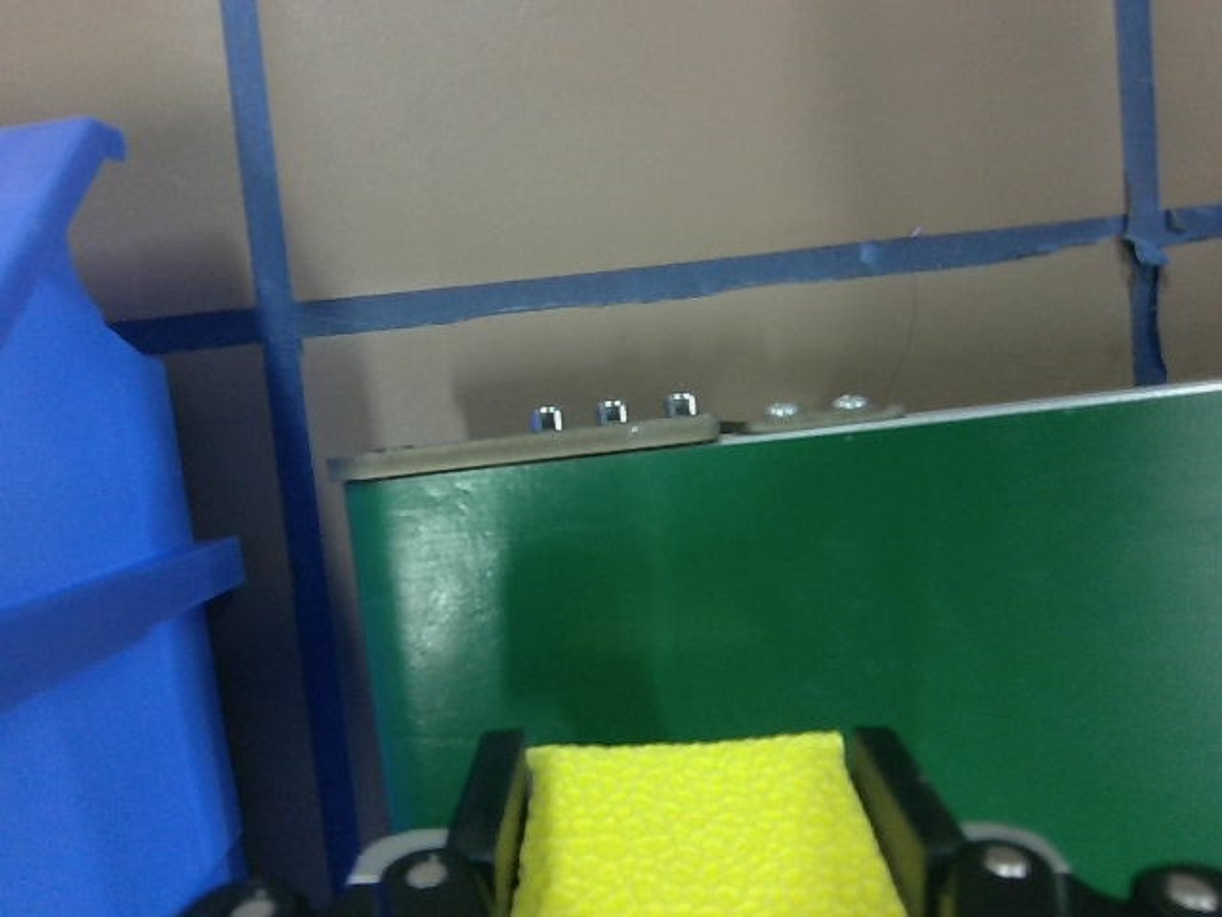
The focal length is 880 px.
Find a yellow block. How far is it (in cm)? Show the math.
Pixel: (753, 826)
Edge pixels: (527, 825), (869, 825)
Size in the image = 869 - 527 = 342 px
Physical size ~ 5.2 cm
Distance = focal length * physical size / size in the image = 880 * 5.2 / 342 = 13.4 cm
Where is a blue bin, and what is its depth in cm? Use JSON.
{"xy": [117, 782], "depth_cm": 18.5}
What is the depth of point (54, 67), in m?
0.241
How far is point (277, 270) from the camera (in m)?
0.245
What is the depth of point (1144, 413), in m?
0.179
